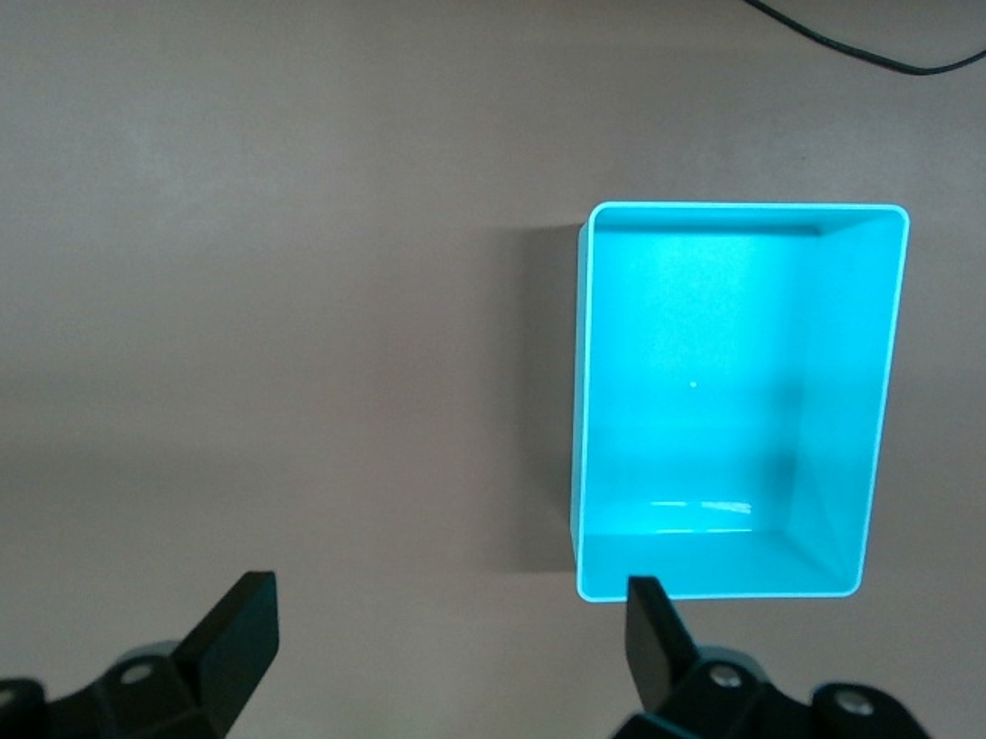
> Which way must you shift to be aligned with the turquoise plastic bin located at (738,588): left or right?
Right
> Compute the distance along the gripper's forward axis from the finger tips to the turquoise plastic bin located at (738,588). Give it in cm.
31.6 cm
